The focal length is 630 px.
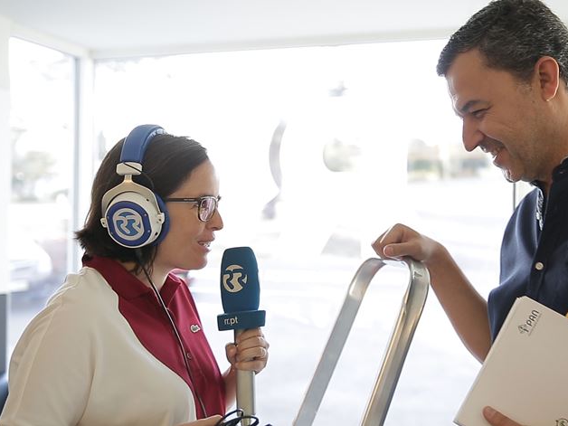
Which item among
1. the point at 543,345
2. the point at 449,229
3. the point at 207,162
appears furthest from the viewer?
the point at 449,229

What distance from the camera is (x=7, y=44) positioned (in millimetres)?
3372

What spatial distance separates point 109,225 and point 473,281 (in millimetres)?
2472

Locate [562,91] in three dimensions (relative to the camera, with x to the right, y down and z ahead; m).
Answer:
(0.58, -0.25, 1.27)

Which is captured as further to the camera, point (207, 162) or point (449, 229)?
point (449, 229)

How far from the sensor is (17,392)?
1176 millimetres

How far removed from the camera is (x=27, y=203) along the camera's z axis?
12.1 feet

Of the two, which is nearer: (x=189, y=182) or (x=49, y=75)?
(x=189, y=182)

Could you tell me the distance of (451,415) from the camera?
3.32 metres

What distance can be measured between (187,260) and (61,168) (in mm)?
2784

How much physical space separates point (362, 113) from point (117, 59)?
63.4 inches

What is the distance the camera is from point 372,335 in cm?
349

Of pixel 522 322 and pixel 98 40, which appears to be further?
pixel 98 40

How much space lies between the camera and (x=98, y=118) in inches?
161

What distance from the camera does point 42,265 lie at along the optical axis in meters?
3.80

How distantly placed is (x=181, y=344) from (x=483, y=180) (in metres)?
2.38

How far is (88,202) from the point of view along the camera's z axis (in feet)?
13.4

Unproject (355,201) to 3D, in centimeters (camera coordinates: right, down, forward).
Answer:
(41, -7, 355)

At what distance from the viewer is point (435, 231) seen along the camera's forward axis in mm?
3432

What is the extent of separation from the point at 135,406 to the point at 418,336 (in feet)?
8.02

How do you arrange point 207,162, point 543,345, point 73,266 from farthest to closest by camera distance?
point 73,266 → point 207,162 → point 543,345

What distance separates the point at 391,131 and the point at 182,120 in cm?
127

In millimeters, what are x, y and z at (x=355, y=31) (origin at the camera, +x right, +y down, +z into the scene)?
(391, -989, 3384)
